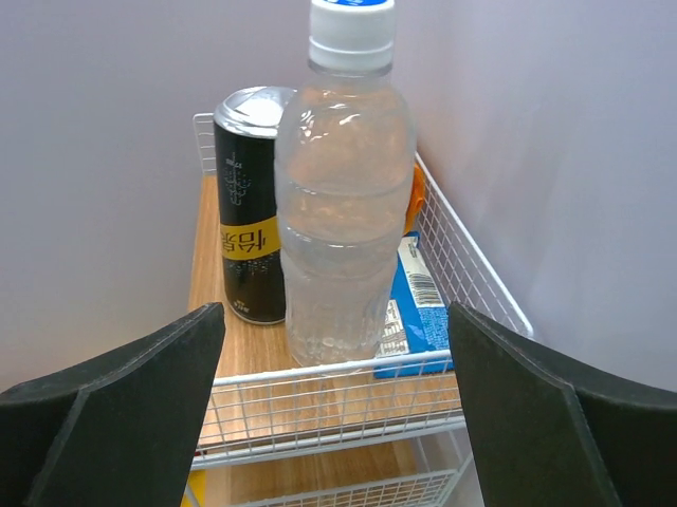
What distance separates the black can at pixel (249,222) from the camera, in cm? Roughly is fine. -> 23 centimeters.
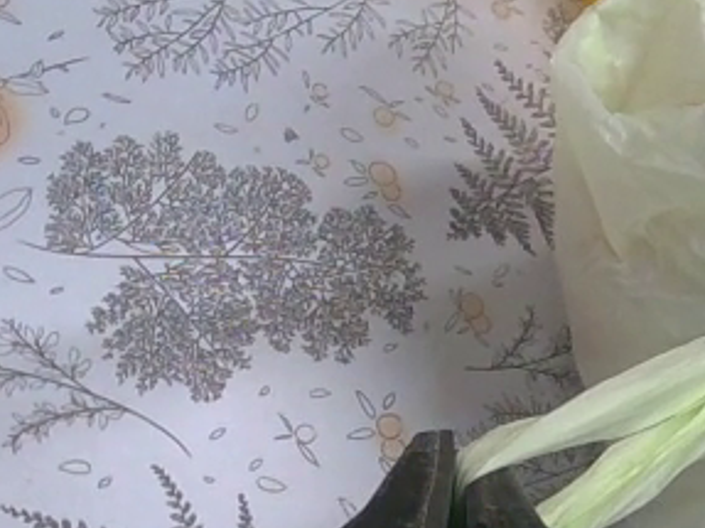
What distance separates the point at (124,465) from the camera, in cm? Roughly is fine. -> 29 centimeters.
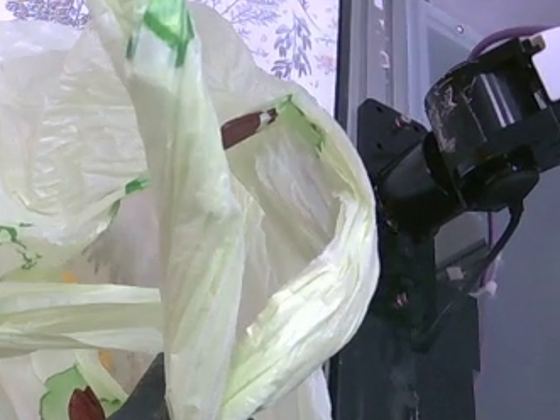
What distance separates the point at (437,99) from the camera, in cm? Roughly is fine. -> 45 centimeters.
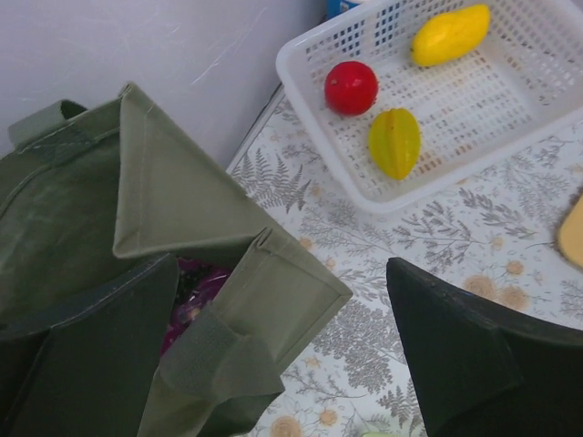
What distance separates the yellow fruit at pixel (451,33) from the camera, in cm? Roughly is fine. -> 48 centimeters.
